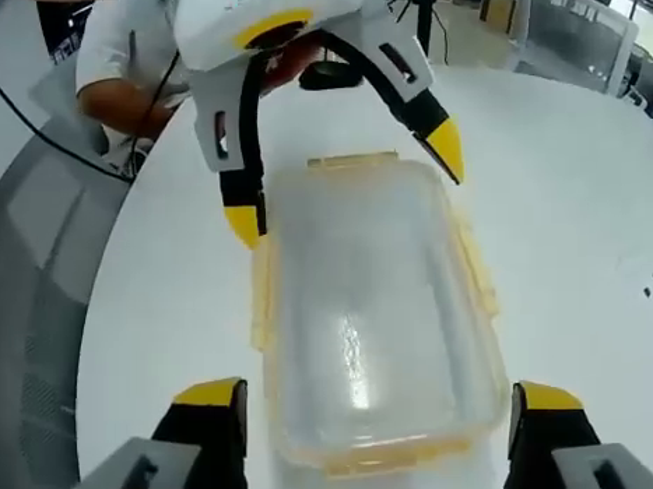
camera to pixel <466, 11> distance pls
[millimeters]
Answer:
3372 millimetres
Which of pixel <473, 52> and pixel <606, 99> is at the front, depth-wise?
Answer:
Pixel <606, 99>
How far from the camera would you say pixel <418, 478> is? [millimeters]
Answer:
136 millimetres
